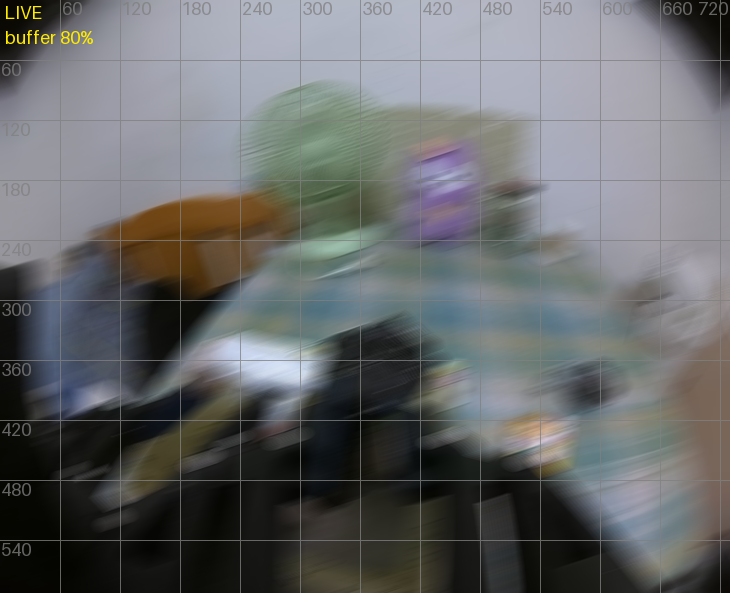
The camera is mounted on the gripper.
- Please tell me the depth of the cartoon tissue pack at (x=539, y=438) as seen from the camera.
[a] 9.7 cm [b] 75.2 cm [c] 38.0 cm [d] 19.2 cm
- d
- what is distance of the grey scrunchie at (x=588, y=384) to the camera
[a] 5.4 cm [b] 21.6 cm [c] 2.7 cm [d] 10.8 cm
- b
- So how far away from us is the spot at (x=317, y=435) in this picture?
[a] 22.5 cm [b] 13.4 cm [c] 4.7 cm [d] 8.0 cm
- d
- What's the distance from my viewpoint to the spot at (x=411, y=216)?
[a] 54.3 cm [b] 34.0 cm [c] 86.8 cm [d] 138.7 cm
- a
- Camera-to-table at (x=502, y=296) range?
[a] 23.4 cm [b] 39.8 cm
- b
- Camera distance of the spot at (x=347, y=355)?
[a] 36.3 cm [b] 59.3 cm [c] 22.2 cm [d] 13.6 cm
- d
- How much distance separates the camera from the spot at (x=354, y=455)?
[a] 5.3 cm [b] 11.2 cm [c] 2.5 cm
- b
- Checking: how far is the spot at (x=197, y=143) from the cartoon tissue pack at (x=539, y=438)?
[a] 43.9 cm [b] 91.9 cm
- b
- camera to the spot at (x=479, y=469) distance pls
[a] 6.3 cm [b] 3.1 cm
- a
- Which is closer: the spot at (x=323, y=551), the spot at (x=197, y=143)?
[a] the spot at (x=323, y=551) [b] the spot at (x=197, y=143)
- a
